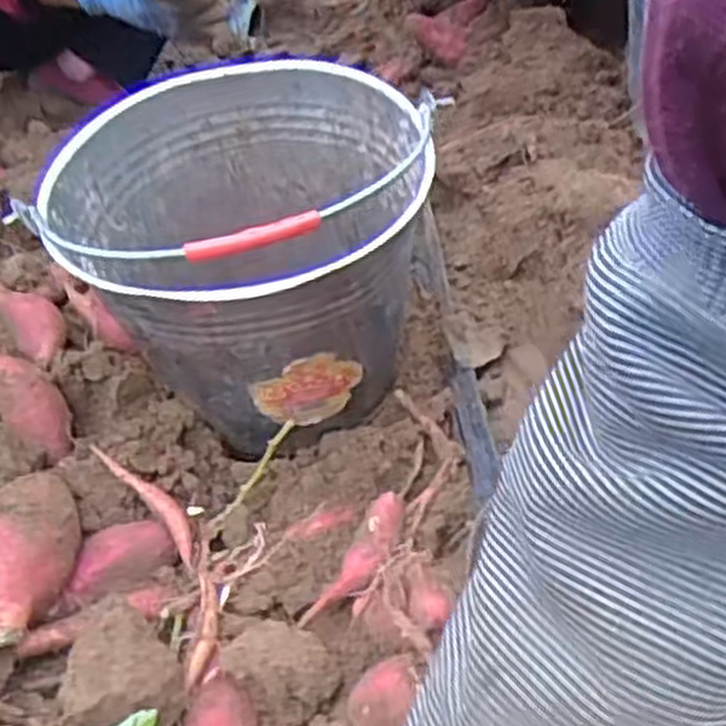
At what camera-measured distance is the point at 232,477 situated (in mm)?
833

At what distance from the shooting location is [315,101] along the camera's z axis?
872 mm

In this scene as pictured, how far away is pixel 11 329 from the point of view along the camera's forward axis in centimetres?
85.1

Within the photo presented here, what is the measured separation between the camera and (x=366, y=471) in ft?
2.615

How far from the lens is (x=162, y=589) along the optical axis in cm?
71.4

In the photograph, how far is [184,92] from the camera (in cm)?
86.3

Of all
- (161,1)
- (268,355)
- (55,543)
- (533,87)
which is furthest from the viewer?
(533,87)

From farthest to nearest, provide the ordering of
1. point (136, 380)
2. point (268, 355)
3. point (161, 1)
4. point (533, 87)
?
point (533, 87) > point (161, 1) > point (136, 380) > point (268, 355)

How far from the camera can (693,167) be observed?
0.177m

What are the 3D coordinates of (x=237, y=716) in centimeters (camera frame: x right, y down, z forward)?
(-8.7, 24.6, 62.5)

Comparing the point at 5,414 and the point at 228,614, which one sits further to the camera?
the point at 5,414

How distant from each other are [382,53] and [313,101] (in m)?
1.198

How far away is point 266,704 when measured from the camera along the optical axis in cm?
63.0

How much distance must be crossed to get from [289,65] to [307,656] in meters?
0.541

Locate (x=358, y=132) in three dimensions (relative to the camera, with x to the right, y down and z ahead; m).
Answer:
(-0.004, -0.218, 0.861)

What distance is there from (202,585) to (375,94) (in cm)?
44.9

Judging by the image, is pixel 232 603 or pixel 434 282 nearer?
pixel 232 603

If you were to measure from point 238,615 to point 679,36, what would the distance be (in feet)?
1.924

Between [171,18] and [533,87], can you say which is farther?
[533,87]

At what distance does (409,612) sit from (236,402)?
29.9cm

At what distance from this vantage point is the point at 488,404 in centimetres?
80.4

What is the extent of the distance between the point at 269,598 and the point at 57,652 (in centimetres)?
16.0

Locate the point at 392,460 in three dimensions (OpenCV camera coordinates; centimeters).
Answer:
(2.6, 8.7, 80.3)
